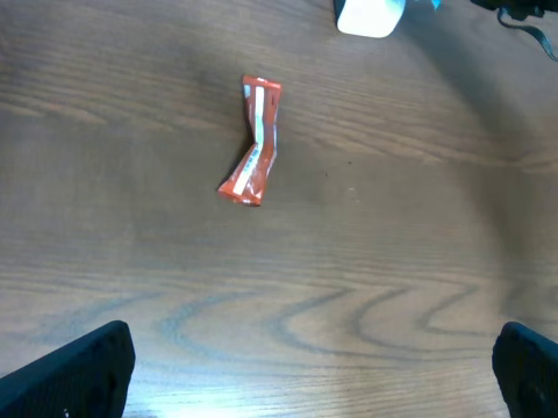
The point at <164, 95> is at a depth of 458 millimeters.
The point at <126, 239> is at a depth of 412 millimeters.
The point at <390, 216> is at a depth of 492 millimeters.
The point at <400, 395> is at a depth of 442 millimeters.
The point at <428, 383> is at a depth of 453 millimeters.
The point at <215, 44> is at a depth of 489 millimeters.
